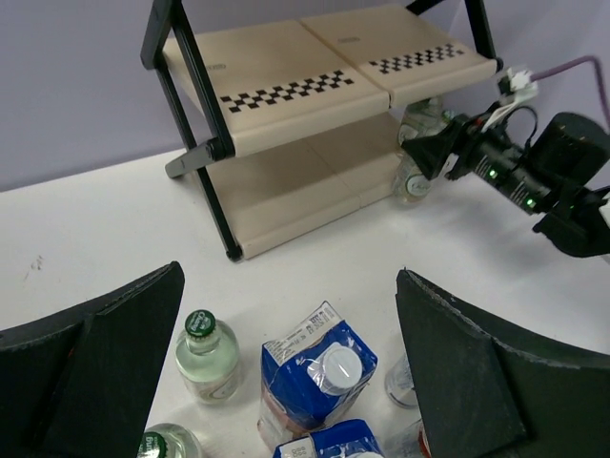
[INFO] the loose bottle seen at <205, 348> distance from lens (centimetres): 34.6
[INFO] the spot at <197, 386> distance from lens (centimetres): 38.0
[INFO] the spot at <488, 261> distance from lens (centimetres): 63.4
